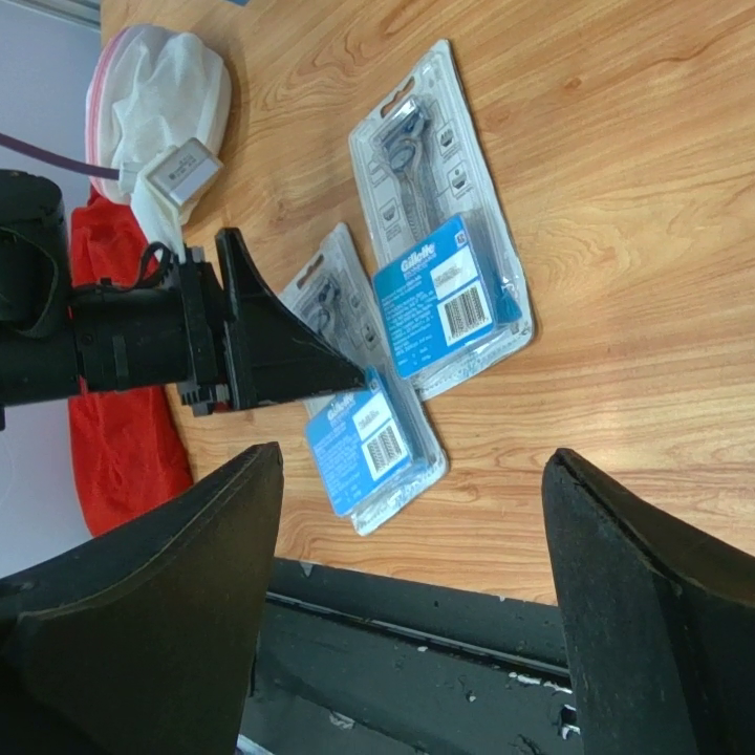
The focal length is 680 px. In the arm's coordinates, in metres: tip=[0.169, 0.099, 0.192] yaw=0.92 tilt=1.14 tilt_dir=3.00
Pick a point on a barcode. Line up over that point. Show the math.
Barcode: pixel (464, 307)
Going straight down, the gripper lands at: (743, 426)
Offset right in the image ≈ -0.136 m
Offset up in the image ≈ 0.061 m
Image right, in the arm's axes = (cos(yaw), sin(yaw)) = (cos(0.92), sin(0.92)) = (0.606, 0.796)
Image up, in the arm's axes = (-sin(yaw), cos(yaw)) = (-0.796, 0.606)
Move = offset right × image right + offset up × image up = -0.136 × (0.606, 0.796) + 0.061 × (-0.796, 0.606) = (-0.131, -0.071) m
Goal = tip + move = (0.169, 0.099) + (-0.131, -0.071) = (0.038, 0.028) m
Distance to move = √((-0.131)² + (-0.071)²) = 0.149 m
Lined up to begin with (within 0.02 m)? 0.149 ≥ 0.02, so no
